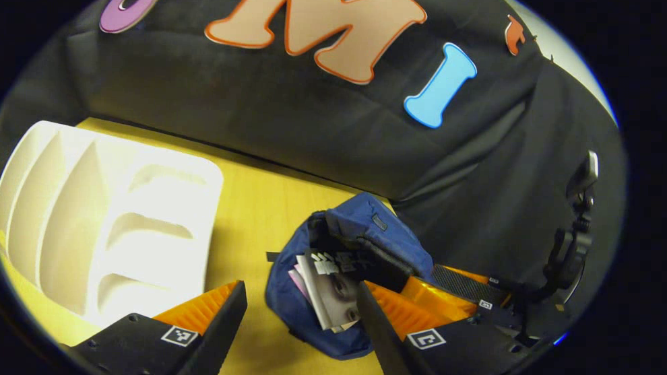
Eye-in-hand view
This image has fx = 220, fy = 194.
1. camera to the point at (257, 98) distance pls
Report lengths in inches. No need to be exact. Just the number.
15
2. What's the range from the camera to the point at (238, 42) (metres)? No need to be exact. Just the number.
0.26
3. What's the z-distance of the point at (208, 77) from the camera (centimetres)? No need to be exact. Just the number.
31
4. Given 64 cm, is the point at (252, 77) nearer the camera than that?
yes
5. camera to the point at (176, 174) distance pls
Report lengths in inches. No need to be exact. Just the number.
8
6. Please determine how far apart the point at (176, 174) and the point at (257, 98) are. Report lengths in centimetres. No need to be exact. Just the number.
26
